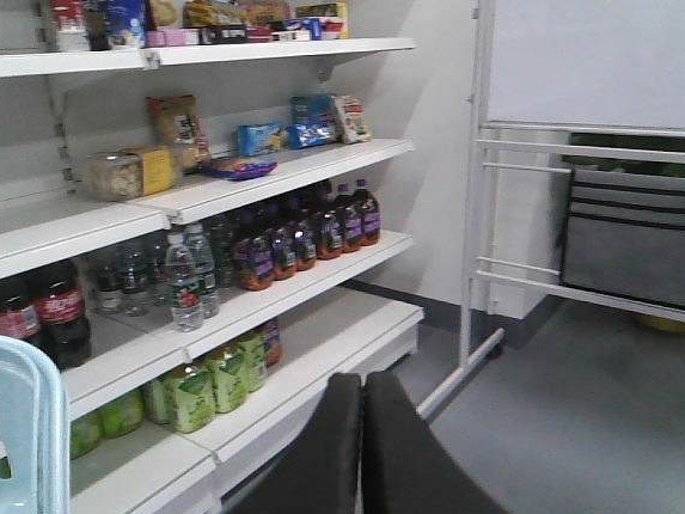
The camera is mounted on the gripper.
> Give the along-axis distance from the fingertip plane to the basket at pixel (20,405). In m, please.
0.193
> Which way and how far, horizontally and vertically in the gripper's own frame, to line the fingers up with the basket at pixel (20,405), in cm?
19.4 to the left; 12.7 down
